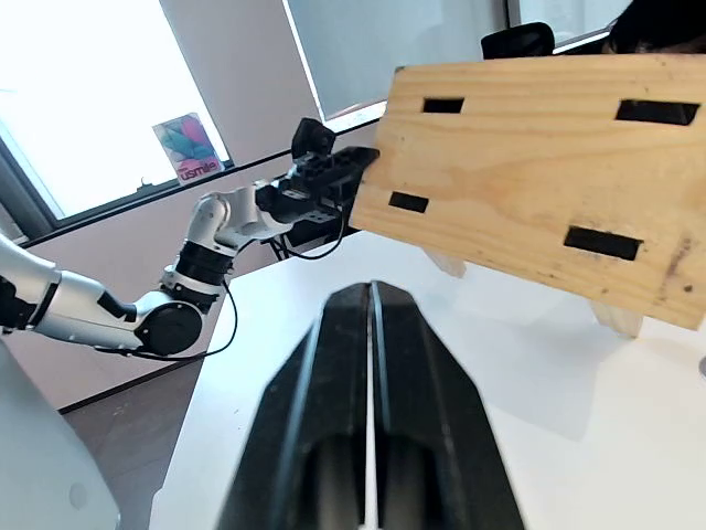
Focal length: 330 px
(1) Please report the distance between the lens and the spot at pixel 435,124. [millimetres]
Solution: roughly 308 mm
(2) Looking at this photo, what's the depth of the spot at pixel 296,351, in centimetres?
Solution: roughly 6.8 cm
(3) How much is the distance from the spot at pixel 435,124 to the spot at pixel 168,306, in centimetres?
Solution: roughly 35.4 cm
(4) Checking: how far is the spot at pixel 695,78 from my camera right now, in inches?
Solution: roughly 7.8 in
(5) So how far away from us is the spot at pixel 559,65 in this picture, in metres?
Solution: roughly 0.247 m
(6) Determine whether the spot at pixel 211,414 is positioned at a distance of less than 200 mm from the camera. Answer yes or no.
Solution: no
